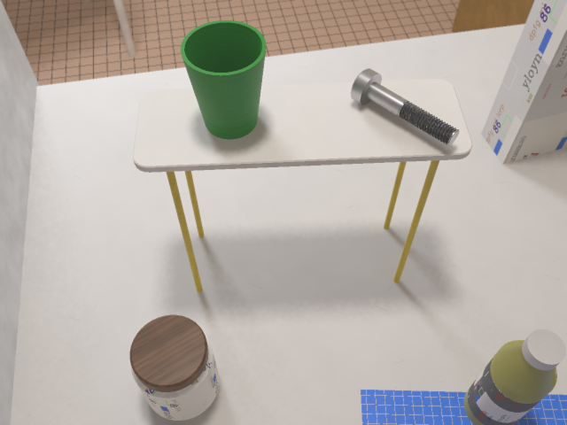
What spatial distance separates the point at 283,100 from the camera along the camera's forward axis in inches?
20.48

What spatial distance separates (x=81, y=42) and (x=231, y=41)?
1.744 meters

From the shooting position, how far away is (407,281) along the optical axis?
2.220ft

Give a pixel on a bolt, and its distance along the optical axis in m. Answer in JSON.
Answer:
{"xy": [400, 106], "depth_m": 0.486}

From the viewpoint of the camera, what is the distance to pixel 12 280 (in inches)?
25.59

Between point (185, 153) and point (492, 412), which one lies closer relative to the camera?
point (185, 153)

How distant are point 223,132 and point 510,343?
0.309 m

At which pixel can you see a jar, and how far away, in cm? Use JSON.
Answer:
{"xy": [174, 367], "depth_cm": 51.7}

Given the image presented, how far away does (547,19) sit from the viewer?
62.7 centimetres

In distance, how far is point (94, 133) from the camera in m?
0.815

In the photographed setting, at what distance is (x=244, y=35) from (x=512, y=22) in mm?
1433

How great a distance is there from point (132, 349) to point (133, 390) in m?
0.098

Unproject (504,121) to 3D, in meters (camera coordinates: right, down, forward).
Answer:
(0.288, -0.118, 0.752)

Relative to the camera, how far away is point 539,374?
471 mm

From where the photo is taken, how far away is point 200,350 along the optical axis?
0.526m

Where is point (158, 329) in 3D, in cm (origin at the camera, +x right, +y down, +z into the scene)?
(-11.7, 10.9, 53.8)

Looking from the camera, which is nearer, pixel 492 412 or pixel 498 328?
pixel 492 412

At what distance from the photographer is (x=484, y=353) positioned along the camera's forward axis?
625mm

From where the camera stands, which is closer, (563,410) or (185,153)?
(185,153)
